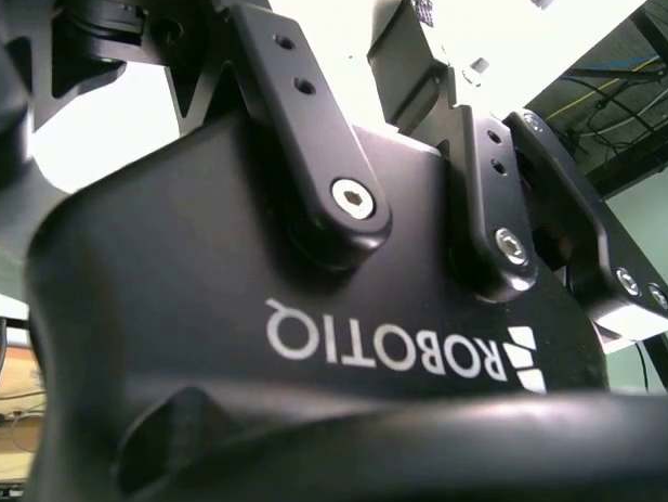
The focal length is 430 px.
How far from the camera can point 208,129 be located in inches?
3.12

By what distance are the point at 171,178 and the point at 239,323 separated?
27 millimetres

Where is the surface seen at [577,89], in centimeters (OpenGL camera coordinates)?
(63.3, 41.9, -110.4)

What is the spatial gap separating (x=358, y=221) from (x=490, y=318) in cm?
3.5

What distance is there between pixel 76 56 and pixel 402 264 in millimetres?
105

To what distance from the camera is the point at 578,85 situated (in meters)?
1.093

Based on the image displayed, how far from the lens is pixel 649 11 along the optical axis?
0.915 m

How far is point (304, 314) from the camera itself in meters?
0.067

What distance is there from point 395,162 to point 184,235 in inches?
2.04

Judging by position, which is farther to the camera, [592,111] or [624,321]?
[592,111]

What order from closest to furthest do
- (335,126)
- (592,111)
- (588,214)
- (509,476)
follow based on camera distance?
(509,476) → (335,126) → (588,214) → (592,111)

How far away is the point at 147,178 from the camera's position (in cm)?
6.8

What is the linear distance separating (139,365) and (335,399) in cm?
2.7

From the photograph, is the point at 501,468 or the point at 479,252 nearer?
the point at 501,468

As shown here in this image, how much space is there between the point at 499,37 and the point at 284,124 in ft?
0.535

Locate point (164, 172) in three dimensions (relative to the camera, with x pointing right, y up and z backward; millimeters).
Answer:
(-28, 13, -70)

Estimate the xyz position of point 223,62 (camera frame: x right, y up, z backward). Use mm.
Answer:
(-24, 41, -93)

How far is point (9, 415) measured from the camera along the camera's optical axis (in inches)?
47.60

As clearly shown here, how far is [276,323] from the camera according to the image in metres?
0.064

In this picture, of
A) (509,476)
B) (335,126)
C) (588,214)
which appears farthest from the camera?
(588,214)

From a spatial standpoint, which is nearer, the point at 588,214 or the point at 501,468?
the point at 501,468

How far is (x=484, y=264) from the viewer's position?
0.083 m

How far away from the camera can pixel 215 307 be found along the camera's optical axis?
0.200 ft
